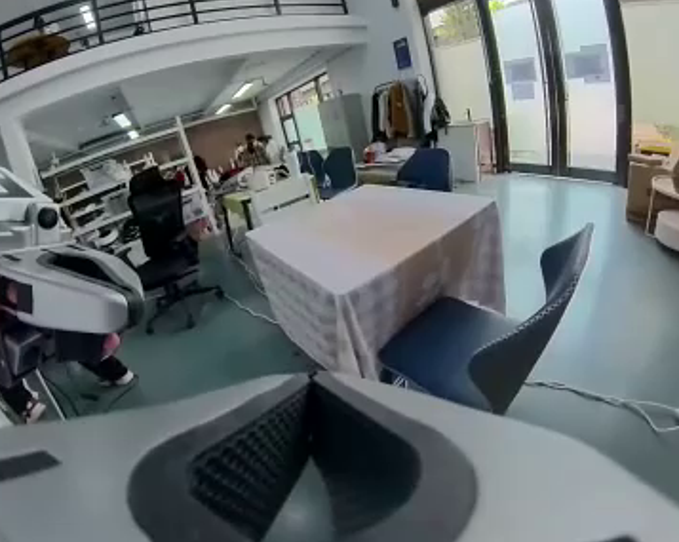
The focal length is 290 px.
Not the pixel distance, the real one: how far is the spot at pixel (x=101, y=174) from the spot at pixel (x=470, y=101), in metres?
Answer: 5.196
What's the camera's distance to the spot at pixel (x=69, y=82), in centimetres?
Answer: 205.1
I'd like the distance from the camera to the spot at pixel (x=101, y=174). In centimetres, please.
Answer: 284.2
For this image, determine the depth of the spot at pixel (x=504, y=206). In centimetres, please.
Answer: 277.4
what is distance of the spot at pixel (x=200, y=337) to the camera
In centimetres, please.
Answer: 185.9
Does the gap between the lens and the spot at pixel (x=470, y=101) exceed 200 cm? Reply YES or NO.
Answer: YES.
